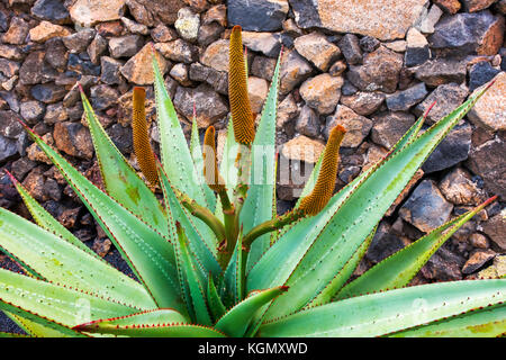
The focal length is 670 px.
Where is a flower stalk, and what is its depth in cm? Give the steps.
Location: (143, 137)
Endpoints: (135, 87), (152, 185)
Span in pixels = √((152 − 135)² + (185 − 87)²) = 99 px
True span ≈ 19.5 cm
Distance from the camera = focal length × true span / span in pixels = 670 × 19.5 / 99 = 132.0 cm
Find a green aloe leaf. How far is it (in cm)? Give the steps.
Location: (342, 223)
Endpoints: (268, 313), (484, 90)
Span in pixels = √((484 − 268)² + (313 − 90)²) = 310 px
True span ≈ 66.0 cm
Distance from the camera = focal length × true span / span in pixels = 670 × 66.0 / 310 = 142.6 cm
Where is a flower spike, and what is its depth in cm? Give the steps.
Location: (240, 91)
Endpoints: (234, 26), (244, 144)
Span in pixels = √((244 − 234)² + (144 − 26)²) = 118 px
True span ≈ 22.4 cm
Distance from the camera = focal length × true span / span in pixels = 670 × 22.4 / 118 = 127.2 cm
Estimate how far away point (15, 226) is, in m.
1.41
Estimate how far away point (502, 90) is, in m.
2.15
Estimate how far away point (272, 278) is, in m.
1.42
